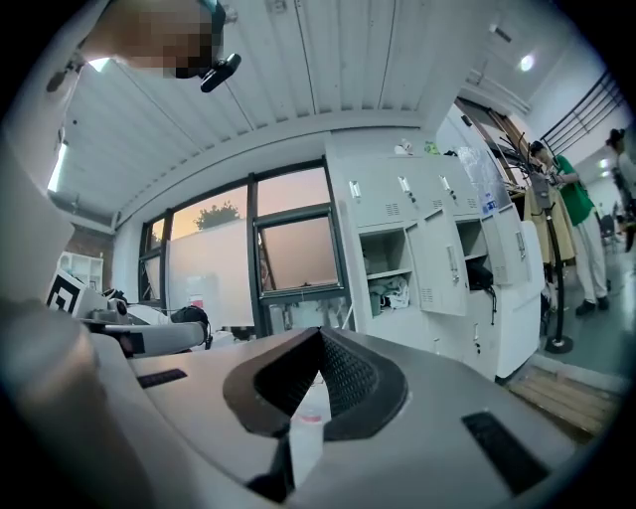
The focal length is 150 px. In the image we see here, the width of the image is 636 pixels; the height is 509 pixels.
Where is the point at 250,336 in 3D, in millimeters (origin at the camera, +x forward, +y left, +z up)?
(1378, 698, -862)

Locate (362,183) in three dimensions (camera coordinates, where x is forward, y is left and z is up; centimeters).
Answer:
(75.9, -24.2, 38.6)

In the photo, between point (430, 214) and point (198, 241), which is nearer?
point (430, 214)

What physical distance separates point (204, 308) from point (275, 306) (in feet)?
2.442

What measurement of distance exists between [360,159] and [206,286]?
134.7cm

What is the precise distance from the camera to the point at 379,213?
2.373 ft

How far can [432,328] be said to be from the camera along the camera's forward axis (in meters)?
0.599

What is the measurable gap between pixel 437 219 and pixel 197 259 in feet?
7.718

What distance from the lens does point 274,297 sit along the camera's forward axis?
1413 mm

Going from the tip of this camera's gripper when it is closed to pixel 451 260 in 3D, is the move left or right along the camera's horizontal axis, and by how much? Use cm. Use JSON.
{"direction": "right", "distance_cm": 51.1}

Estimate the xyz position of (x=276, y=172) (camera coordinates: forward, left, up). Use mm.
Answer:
(1708, 513, 1018)

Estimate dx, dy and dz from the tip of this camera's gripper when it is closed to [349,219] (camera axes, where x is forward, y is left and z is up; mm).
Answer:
(631, -165, 228)

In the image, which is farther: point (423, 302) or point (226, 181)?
point (226, 181)

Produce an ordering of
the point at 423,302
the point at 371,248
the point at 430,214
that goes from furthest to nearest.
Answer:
1. the point at 371,248
2. the point at 423,302
3. the point at 430,214

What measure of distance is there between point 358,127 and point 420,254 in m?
1.579

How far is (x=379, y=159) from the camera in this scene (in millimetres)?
770

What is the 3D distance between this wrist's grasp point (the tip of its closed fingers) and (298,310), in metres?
1.487

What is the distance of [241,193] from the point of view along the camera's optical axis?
172.9cm

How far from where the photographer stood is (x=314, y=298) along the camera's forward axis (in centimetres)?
137.5

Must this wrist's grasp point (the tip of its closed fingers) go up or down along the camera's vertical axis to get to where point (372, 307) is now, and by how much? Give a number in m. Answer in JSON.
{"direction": "down", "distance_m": 0.218}

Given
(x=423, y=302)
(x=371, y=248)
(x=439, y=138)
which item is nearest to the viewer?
(x=423, y=302)

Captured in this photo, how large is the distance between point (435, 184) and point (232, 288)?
1.987 meters

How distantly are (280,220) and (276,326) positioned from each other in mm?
1145

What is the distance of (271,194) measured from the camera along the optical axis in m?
1.717

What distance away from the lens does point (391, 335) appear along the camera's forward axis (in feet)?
2.044

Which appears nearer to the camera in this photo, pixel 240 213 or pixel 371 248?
pixel 371 248

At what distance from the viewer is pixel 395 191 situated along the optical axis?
73.1cm
